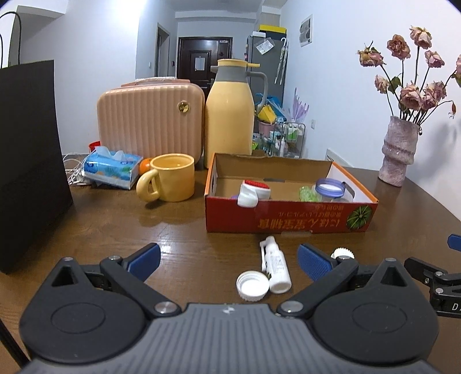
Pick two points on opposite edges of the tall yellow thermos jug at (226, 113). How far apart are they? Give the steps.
Physical size: about 13.5 cm
Endpoints: (205, 110), (254, 118)
Size in the image = sqrt((254 - 205)^2 + (118 - 110)^2) = 50 px
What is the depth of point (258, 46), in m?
2.518
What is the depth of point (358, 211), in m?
0.348
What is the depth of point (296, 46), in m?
2.139
